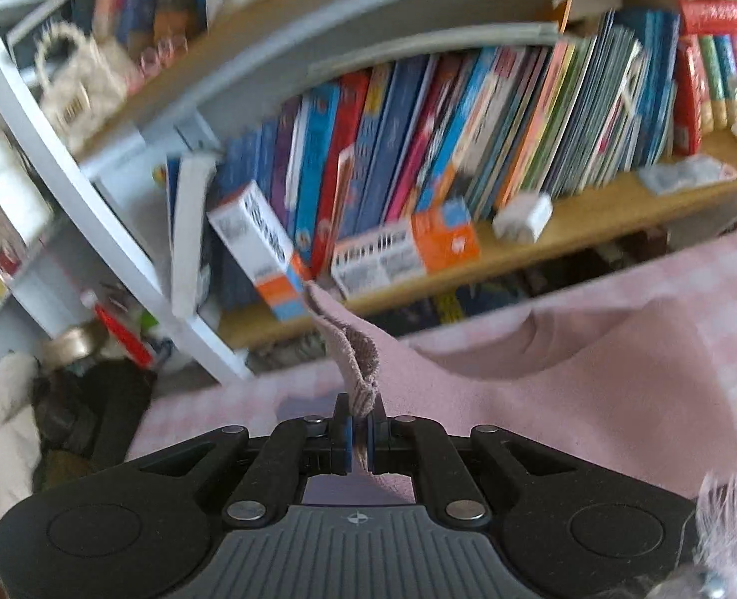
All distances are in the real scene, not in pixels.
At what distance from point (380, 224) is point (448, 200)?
75mm

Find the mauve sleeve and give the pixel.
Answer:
[353,360]

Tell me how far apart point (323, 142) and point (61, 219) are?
357 mm

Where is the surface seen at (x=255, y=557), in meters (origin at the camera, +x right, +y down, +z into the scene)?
(-0.016, 0.037, 0.043)

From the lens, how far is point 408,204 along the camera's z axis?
371 millimetres

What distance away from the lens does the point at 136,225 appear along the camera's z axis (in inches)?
14.92

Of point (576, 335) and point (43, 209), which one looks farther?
point (43, 209)

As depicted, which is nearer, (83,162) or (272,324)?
(83,162)

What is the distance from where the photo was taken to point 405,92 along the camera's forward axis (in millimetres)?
303

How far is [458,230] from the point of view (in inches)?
13.08

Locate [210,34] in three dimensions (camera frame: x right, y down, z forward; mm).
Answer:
(-117, -203, 211)

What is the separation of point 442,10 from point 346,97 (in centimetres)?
20.5

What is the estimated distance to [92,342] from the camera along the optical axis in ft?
1.671

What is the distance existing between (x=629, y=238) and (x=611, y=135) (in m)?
0.154

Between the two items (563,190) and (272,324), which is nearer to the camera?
(563,190)

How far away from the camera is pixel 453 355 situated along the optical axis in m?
0.317

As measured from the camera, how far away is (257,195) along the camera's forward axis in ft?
1.178

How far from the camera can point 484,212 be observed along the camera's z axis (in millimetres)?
366
